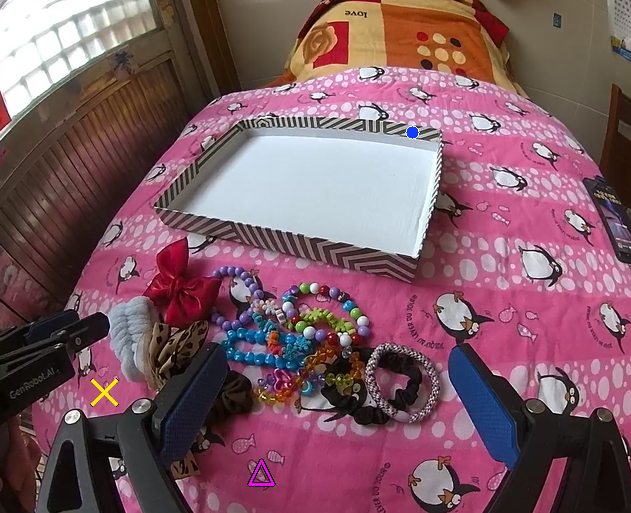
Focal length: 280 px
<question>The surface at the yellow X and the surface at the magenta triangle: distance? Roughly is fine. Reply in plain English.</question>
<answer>The distance separating the surface at the yellow X and the surface at the magenta triangle is roughly 19cm.</answer>
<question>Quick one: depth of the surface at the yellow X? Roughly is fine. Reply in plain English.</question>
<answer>Judging by eye, the surface at the yellow X is 21cm from the camera.</answer>
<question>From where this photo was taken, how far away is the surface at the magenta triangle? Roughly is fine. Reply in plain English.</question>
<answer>The camera is separated from the surface at the magenta triangle by 16cm.</answer>
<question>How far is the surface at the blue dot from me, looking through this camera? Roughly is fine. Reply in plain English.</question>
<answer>Seen from the camera, the surface at the blue dot lies at a depth of 34cm.</answer>
